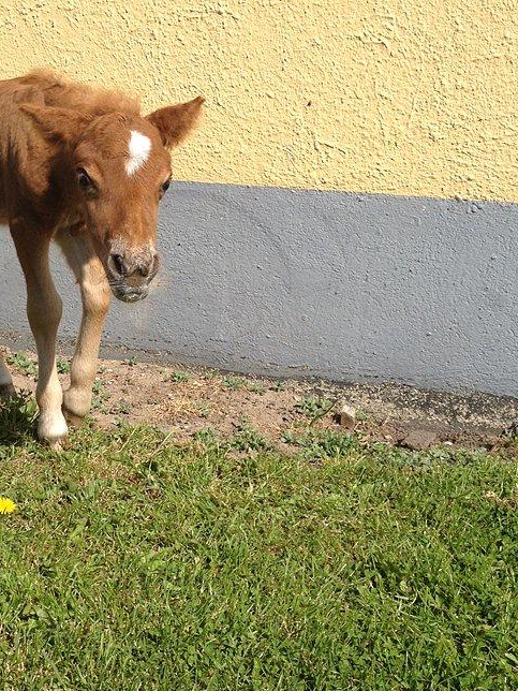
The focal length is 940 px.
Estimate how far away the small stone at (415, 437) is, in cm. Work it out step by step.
Edges: (399, 439), (437, 441)
Actual size ≈ 18.4 cm
Size in pixels = √((437 - 399)² + (441 - 439)²) = 38 px
Distance from the camera = focal length · actual size / size in pixels = 940 · 18.4 / 38 = 455.2 cm
